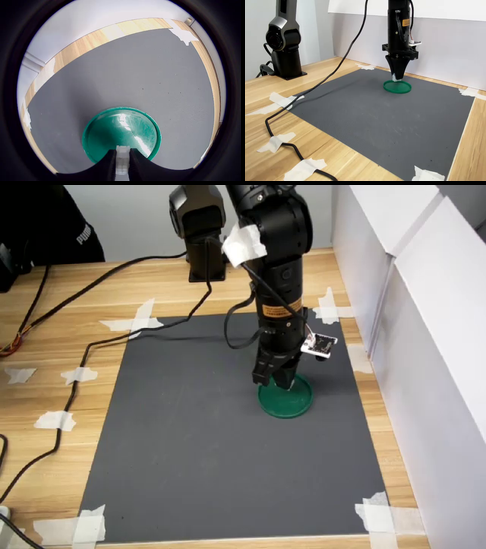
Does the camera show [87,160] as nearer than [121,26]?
Yes

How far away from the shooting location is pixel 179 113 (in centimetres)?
10.9

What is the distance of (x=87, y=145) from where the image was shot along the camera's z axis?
0.10 meters

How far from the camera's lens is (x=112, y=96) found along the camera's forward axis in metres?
0.11

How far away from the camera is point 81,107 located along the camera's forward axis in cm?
10.6

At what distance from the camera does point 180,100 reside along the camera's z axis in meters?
0.11

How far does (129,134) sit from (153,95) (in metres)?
0.05

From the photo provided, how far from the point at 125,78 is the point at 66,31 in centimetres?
9.7

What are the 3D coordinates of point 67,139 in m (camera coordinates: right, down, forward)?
(-0.067, 0.057, 0.100)

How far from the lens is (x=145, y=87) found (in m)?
0.11

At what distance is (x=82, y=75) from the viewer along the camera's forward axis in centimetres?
11.0

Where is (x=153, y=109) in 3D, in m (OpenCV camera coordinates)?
(0.033, 0.017, 0.108)

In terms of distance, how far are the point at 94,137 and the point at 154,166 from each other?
7.5 centimetres

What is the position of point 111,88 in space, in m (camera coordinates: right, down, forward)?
(-0.010, -0.005, 0.109)

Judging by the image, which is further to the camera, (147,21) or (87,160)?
(147,21)

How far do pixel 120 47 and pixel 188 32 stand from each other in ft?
0.57

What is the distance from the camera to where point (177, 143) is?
104 millimetres

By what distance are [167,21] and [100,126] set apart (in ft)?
0.69

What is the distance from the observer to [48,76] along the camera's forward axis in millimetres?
108

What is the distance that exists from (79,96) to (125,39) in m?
0.09
